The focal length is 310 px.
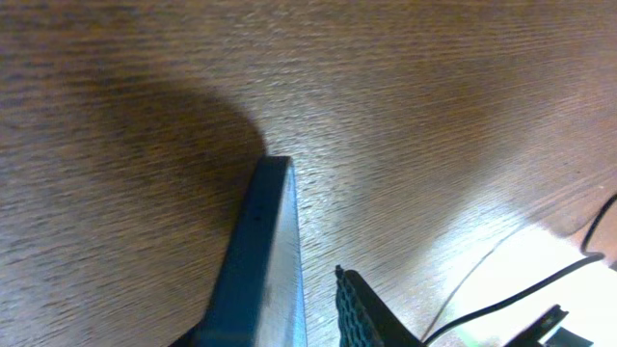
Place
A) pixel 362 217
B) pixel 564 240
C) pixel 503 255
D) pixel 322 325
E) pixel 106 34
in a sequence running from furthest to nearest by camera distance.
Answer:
1. pixel 564 240
2. pixel 503 255
3. pixel 322 325
4. pixel 362 217
5. pixel 106 34

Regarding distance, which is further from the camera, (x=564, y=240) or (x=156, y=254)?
(x=564, y=240)

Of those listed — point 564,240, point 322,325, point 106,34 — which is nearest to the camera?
point 106,34

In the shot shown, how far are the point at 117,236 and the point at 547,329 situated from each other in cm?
68.2

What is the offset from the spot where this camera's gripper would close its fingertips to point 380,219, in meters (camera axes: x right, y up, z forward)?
(0.030, 0.015, 0.032)

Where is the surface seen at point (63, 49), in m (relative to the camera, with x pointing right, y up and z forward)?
(-0.042, 0.021, 0.053)

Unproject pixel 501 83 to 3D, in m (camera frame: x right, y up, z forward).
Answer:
(0.078, 0.037, 0.125)

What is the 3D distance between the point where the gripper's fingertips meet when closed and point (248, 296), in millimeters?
49

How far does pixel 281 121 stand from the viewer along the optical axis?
8.2 cm

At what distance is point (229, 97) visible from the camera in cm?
7.2

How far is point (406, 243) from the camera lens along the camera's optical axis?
5.82 inches

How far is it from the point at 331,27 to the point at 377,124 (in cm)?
3.5

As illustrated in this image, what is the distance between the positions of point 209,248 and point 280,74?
0.171 feet

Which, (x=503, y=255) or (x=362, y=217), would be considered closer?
(x=362, y=217)

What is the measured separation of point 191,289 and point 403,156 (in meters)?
0.084

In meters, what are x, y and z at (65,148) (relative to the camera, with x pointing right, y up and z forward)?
(-0.048, 0.005, 0.060)

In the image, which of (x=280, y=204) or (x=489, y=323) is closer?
(x=280, y=204)

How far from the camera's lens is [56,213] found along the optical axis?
6.5 centimetres

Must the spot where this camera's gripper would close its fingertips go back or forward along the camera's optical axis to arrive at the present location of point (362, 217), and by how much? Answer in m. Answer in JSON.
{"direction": "forward", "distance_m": 0.025}

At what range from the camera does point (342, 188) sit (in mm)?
107

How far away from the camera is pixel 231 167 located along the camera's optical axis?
0.081m

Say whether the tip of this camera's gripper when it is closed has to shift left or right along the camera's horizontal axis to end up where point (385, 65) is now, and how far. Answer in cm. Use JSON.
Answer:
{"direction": "right", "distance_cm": 2.3}

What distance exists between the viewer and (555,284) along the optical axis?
43.2 centimetres

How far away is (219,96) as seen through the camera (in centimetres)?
7.1

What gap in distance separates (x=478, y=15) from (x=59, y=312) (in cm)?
14.6

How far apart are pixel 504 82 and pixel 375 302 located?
0.351 ft

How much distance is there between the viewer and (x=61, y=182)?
0.063 m
